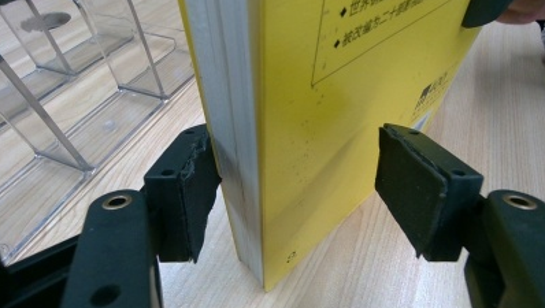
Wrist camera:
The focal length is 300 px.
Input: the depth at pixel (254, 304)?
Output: 14.3cm
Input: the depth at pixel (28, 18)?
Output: 23.4cm
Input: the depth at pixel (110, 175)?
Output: 19.6cm
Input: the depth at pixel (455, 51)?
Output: 13.9cm
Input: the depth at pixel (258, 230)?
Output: 9.8cm
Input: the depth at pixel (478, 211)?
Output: 6.6cm
